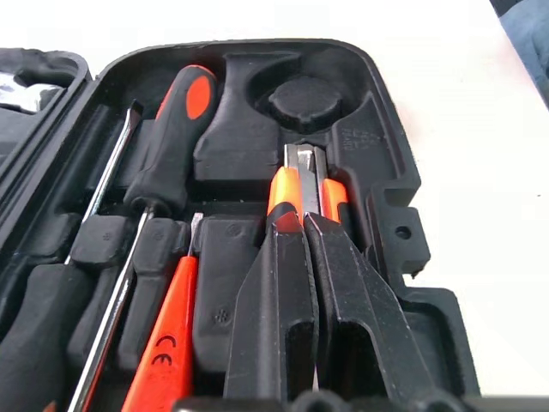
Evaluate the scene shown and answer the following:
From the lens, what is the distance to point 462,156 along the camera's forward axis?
15.5 cm

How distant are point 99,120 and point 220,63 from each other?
6.7 cm

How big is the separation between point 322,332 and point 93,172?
0.13 meters

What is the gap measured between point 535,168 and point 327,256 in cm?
13.3

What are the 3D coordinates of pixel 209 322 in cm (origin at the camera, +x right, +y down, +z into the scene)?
(-1.9, 3.4, 9.9)

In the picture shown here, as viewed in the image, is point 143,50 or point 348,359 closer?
point 348,359

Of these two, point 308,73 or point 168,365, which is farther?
point 308,73

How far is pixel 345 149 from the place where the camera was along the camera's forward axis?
0.13 metres

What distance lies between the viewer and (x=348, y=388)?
0.199 feet

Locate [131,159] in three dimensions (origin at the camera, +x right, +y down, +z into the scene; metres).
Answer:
(-0.063, -0.022, 0.150)

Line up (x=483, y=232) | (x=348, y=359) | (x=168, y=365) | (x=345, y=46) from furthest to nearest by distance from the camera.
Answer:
(x=345, y=46) > (x=483, y=232) > (x=168, y=365) > (x=348, y=359)

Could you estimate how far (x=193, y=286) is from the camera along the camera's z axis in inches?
4.24

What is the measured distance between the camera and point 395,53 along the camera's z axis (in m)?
0.21

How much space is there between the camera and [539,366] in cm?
10.3

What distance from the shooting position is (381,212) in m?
0.11

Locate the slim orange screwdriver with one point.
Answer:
[167, 344]

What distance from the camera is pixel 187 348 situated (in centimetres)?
9.5

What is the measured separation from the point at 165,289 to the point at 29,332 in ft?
0.14
